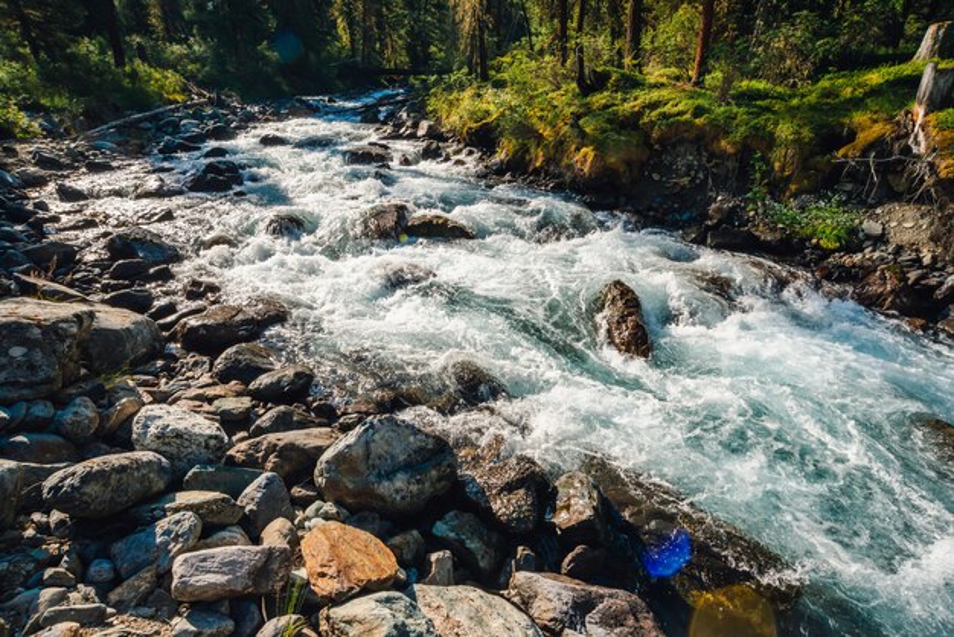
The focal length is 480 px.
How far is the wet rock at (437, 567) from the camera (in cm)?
409.4
